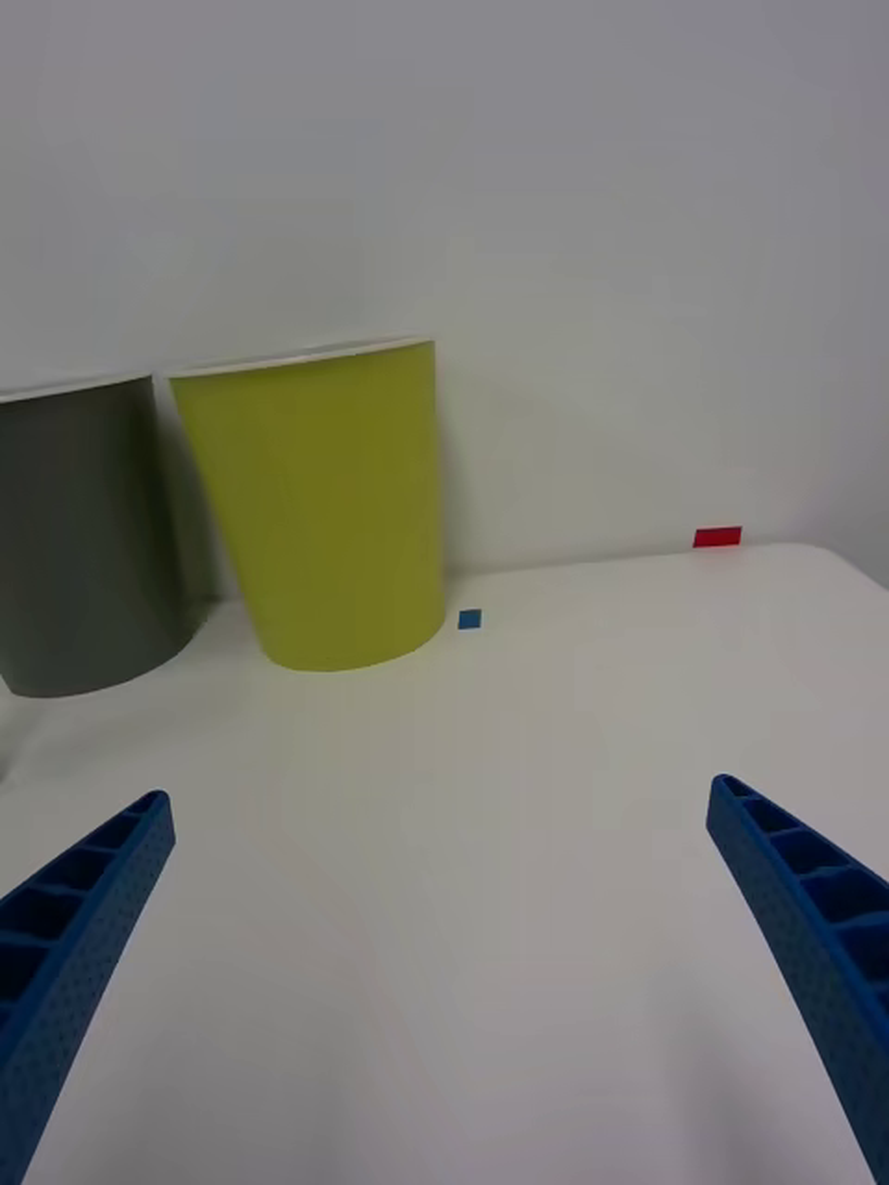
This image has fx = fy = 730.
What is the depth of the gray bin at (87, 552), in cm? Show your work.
Physical span ≈ 22.6 cm
Opposite edges: (53, 391), (101, 685)
Span in the image = √((101 - 53)² + (685 - 391)²) = 298 px
Depth = focal length · physical span / span in the image = 730 · 22.6 / 298 = 55.4 cm
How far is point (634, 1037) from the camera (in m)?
0.259
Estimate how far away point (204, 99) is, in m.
0.542
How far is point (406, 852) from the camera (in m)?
0.363
